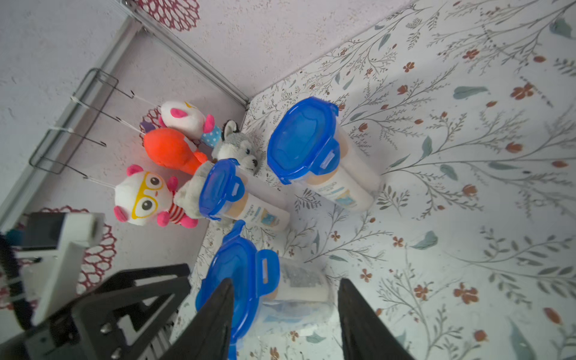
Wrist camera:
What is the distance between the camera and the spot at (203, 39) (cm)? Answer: 59.9
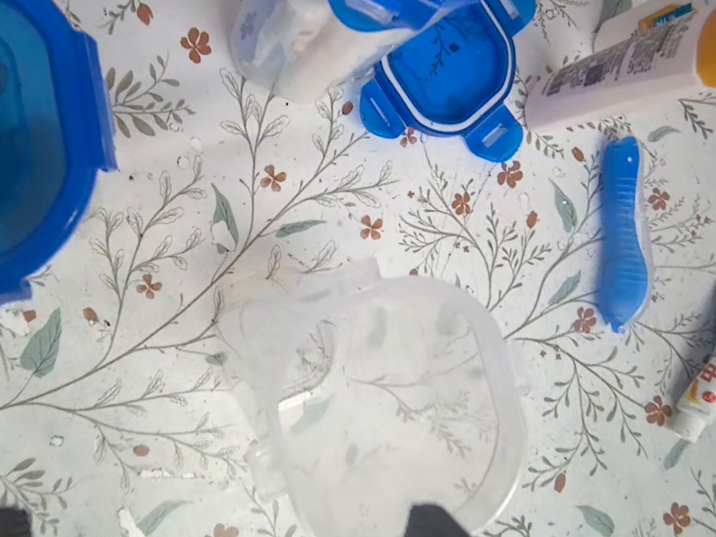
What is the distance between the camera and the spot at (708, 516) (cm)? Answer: 40.1
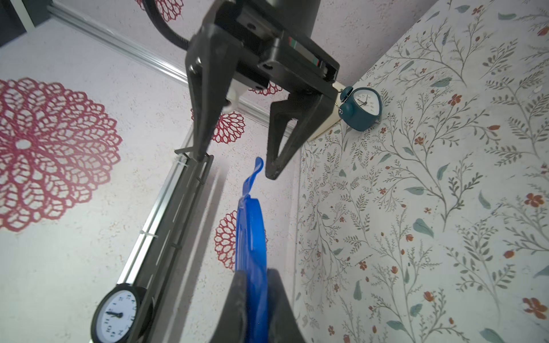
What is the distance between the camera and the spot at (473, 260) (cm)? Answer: 24.6
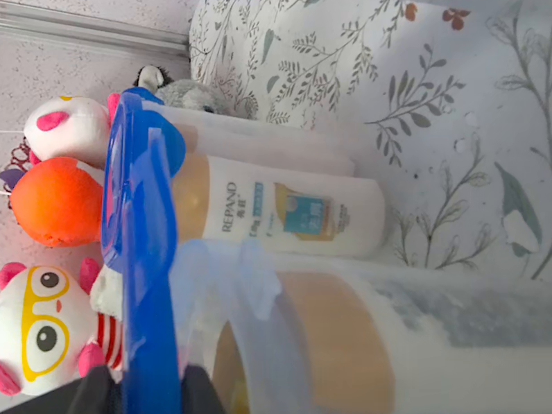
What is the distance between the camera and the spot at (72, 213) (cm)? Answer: 50.6
